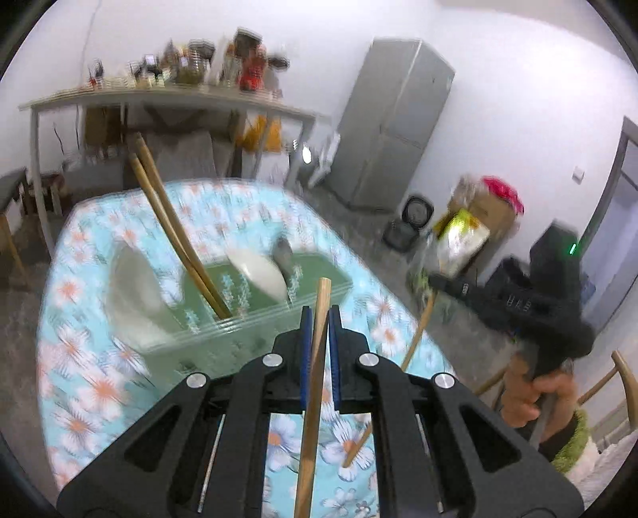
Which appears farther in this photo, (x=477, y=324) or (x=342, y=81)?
(x=342, y=81)

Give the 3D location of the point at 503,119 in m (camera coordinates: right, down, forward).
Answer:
(1.526, -1.113, 1.374)

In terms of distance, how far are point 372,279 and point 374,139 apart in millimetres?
1682

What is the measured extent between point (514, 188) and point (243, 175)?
2.047m

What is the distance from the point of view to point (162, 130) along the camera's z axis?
125.4cm

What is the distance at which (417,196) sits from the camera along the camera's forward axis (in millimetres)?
1723

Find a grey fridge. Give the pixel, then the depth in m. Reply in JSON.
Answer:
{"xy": [390, 123], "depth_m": 1.689}

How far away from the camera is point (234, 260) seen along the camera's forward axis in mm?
158

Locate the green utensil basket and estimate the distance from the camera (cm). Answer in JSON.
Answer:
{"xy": [255, 318], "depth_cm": 14.3}

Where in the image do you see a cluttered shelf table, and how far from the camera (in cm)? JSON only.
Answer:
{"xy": [171, 99], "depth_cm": 53.7}

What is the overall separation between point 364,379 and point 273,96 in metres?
1.409

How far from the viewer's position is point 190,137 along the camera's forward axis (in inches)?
41.95

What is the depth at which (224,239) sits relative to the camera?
0.411 m

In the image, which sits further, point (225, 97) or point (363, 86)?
point (363, 86)

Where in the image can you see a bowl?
(135, 287)

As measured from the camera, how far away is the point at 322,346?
4.20 inches

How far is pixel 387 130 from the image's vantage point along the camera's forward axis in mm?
1719

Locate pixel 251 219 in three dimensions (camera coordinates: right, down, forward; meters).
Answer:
(-0.143, -0.070, 0.487)

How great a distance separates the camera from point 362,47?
168.5 cm

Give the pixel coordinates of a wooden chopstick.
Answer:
[315, 378]

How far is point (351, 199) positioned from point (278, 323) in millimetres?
2015

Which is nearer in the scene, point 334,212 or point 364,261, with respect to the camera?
point 364,261
